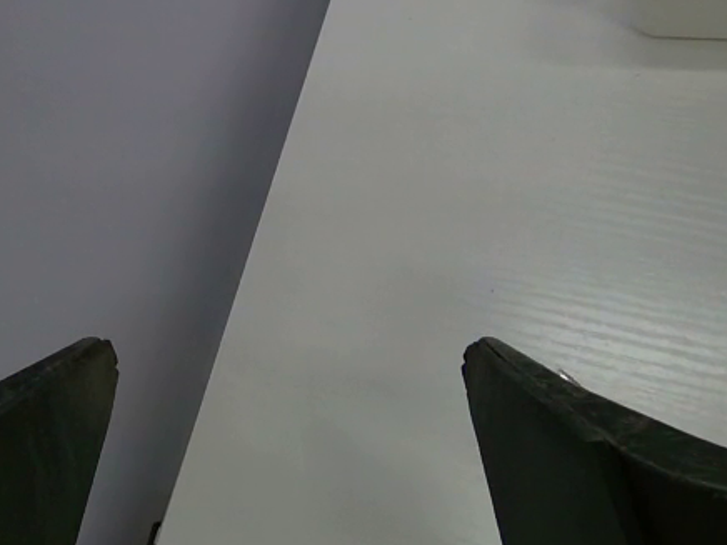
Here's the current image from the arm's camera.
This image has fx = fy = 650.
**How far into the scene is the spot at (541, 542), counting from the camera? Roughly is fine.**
4 inches

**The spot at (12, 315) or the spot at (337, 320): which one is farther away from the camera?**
the spot at (337, 320)

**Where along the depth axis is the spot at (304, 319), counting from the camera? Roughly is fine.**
12 inches

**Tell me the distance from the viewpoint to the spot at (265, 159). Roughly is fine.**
14 inches

